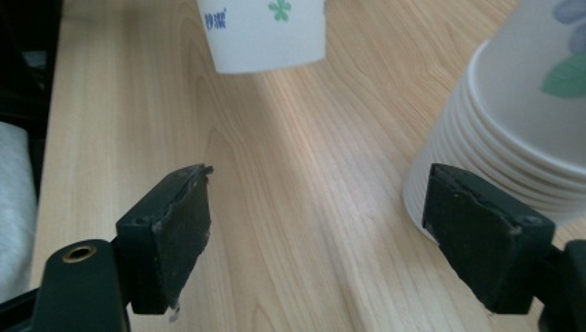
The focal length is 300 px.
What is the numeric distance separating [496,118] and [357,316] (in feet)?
0.382

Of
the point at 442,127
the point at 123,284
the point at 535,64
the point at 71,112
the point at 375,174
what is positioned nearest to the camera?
the point at 123,284

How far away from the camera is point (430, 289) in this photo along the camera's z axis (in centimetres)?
16.1

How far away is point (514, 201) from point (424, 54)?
0.217 m

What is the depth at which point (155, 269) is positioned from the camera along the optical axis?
0.215 ft

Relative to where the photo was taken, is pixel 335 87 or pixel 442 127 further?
pixel 335 87

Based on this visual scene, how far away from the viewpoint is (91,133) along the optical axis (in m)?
0.232

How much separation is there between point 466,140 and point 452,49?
0.179m

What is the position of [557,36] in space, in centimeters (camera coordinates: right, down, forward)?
(6.8, -3.3, 7.7)

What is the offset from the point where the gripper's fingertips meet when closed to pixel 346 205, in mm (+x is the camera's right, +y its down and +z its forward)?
(25, 18, 76)

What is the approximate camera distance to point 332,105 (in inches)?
9.05

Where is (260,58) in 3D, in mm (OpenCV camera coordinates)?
(-12, -41, 115)

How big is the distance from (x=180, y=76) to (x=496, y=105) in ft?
0.769

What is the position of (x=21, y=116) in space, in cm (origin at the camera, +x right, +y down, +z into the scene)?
(-26.5, -4.8, 29.2)

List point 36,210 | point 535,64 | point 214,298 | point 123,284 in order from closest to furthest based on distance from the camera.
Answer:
point 123,284 < point 535,64 < point 214,298 < point 36,210

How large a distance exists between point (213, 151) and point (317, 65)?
0.372 feet

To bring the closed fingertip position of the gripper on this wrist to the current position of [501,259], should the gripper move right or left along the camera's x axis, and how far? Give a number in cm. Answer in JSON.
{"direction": "right", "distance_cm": 3.7}

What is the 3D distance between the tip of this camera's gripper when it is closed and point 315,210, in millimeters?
79

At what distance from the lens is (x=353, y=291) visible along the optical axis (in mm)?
164

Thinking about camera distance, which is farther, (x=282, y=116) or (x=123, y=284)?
(x=282, y=116)

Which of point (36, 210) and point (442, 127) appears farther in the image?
point (36, 210)

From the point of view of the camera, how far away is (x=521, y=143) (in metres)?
0.095

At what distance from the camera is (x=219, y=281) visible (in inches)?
6.71

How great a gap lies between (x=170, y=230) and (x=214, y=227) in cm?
12.2

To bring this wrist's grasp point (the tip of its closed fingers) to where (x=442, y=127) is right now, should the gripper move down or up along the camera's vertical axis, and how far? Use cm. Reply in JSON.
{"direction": "up", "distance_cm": 2.3}

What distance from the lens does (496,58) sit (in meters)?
0.096

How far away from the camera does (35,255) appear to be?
0.186 meters
